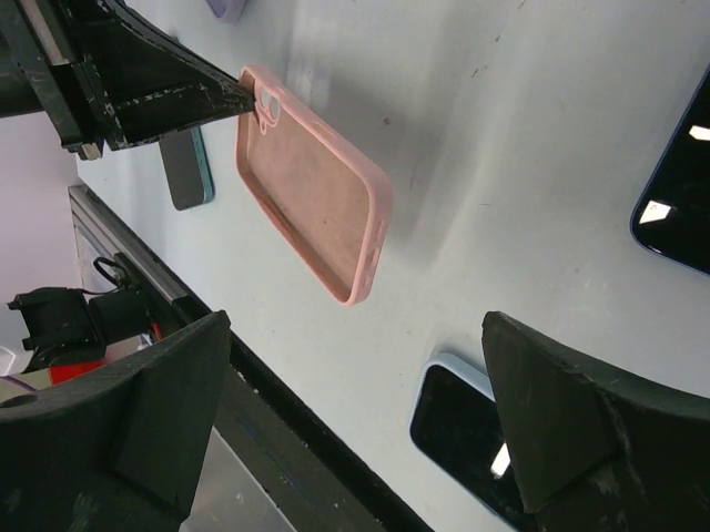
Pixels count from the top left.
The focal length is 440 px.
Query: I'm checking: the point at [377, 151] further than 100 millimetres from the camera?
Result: yes
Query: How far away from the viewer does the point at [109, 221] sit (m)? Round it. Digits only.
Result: 0.62
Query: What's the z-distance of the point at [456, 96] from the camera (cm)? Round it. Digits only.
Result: 22
